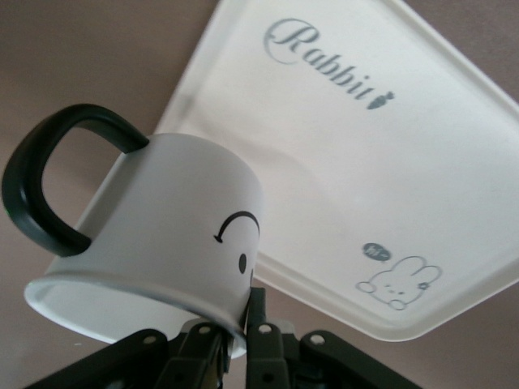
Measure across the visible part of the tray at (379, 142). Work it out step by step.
Actual span ≈ 23.3 cm
Edges: (290, 295), (427, 26)
Apparent span = √((427 - 290)² + (295 - 26)²) = 302 px
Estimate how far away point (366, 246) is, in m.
0.263
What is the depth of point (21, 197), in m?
0.092
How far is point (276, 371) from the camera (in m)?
0.089
